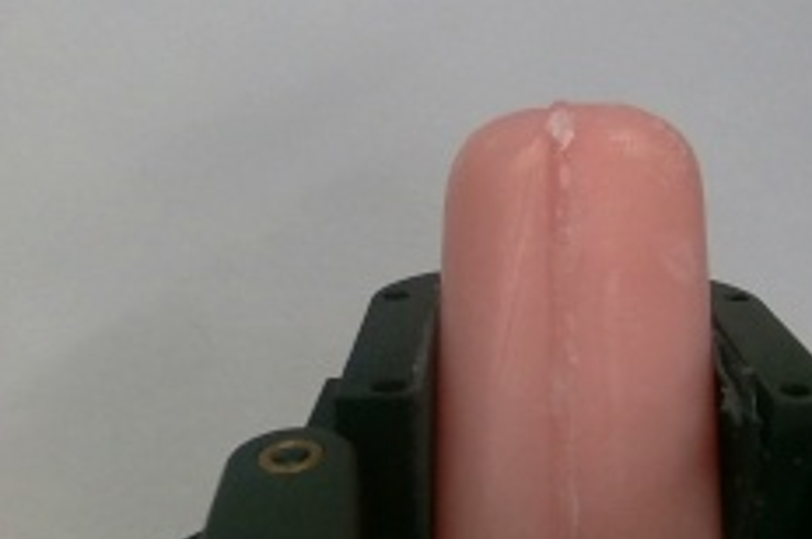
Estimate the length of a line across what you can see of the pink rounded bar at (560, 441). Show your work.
Physical size ≈ 3.1 cm
Edge pixels: (439, 441), (715, 441)
Apparent size = 715 − 439 = 276 px
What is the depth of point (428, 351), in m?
0.089
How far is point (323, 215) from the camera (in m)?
0.200
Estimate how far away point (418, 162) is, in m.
0.210
